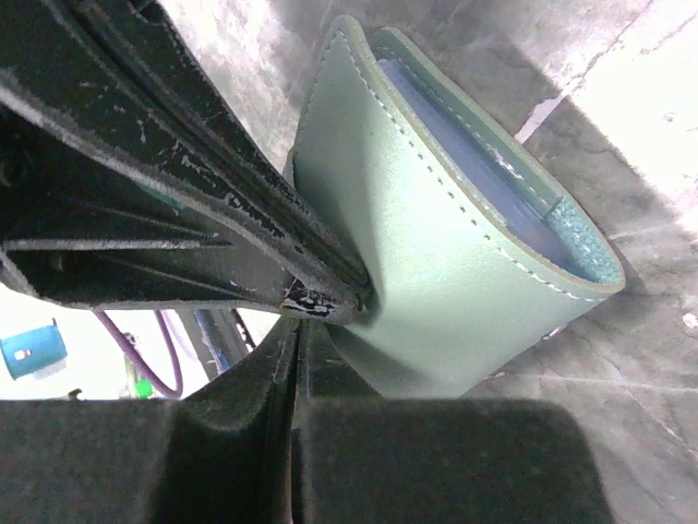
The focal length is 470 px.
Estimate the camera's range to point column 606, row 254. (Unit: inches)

Approximately 3.3 inches

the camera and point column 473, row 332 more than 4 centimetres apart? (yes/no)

Yes

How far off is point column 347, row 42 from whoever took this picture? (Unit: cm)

Approximately 9.6 centimetres

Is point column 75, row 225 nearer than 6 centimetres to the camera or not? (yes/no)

No

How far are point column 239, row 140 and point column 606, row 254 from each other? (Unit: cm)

Approximately 7.3 centimetres

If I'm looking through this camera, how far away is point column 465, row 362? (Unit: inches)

Approximately 4.1 inches

